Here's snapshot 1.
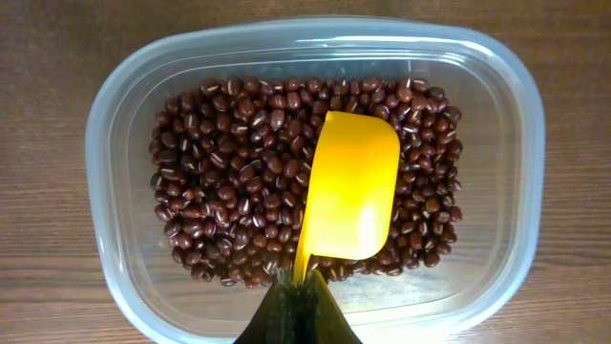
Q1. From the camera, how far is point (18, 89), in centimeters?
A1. Around 16.5 cm.

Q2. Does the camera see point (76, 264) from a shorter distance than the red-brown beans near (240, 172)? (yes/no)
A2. No.

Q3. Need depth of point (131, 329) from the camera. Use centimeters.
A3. Maybe 18.8 cm.

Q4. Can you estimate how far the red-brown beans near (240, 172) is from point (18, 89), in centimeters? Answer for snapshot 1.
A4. 14.0 cm or so.

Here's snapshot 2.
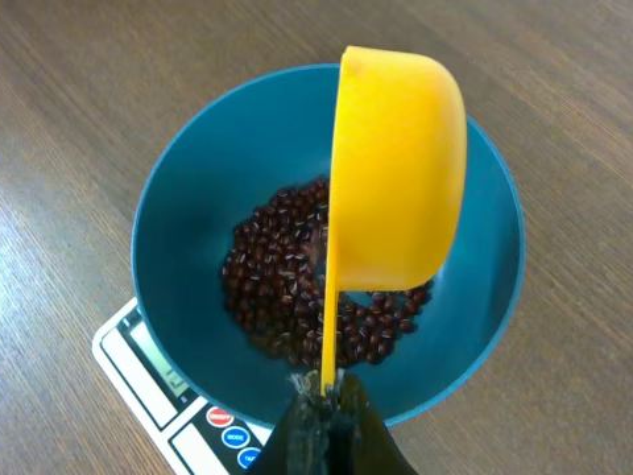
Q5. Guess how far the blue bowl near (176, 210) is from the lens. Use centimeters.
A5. 21.3 cm from the camera.

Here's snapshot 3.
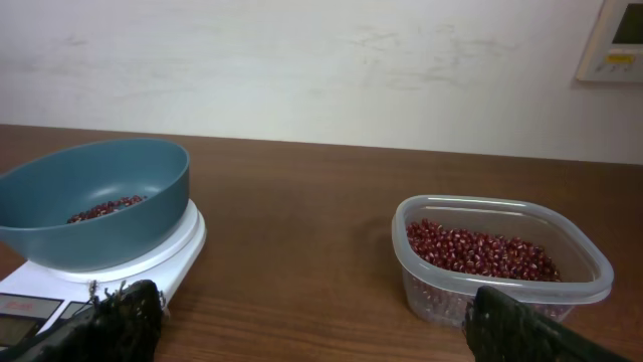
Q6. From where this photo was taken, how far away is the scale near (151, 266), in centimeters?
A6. It's 29.9 cm away.

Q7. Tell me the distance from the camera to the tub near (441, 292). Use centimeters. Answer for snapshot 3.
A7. I'd say 24.9 cm.

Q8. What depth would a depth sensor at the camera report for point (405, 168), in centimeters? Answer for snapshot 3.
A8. Roughly 55.0 cm.

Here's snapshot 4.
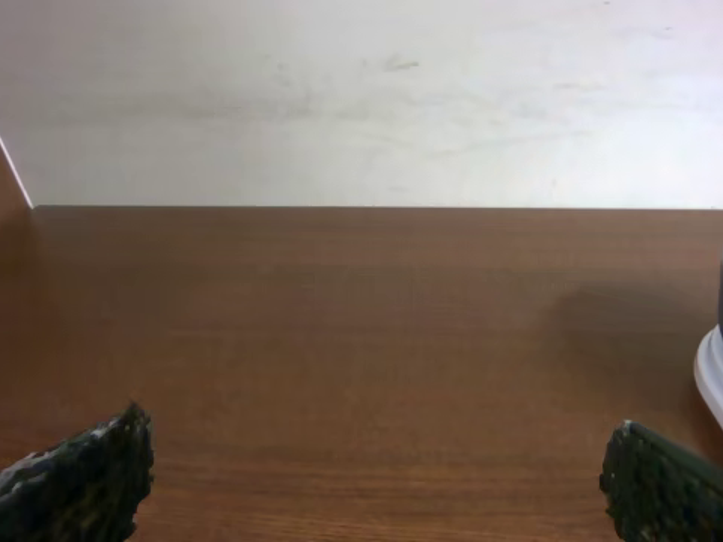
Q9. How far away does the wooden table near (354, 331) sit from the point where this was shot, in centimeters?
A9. Maybe 40.6 cm.

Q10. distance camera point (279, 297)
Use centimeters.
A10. I'd estimate 45.9 cm.

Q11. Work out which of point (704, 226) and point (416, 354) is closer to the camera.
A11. Point (416, 354), I think.

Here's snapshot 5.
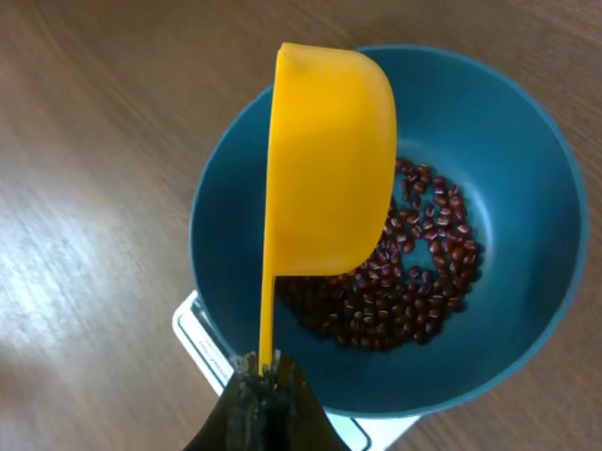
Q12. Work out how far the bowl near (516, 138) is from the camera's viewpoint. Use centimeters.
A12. Somewhere near 18.7 cm.

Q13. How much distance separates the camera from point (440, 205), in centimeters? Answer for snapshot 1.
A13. Its depth is about 14.4 cm.

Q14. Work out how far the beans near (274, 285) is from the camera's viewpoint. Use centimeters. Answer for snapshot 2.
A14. Maybe 23.6 cm.

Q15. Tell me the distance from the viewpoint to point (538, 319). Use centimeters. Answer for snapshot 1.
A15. The depth is 21.1 cm.

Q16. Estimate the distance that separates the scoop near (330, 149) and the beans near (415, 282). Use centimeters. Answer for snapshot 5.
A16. Close to 14.5 cm.

